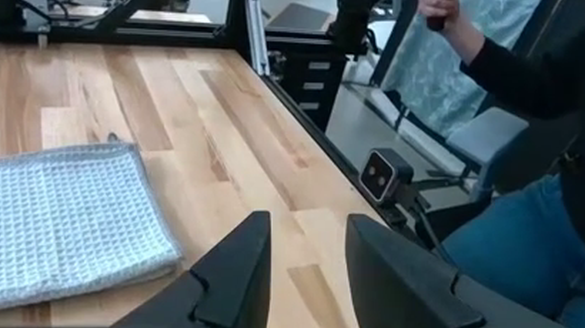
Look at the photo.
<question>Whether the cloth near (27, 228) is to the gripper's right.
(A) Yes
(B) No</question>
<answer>(B) No</answer>
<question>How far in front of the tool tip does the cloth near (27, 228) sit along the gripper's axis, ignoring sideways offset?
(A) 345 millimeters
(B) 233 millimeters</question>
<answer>(B) 233 millimeters</answer>
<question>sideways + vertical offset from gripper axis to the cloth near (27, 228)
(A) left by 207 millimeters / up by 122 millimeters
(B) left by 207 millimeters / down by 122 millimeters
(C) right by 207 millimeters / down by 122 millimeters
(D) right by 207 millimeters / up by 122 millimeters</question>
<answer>(B) left by 207 millimeters / down by 122 millimeters</answer>
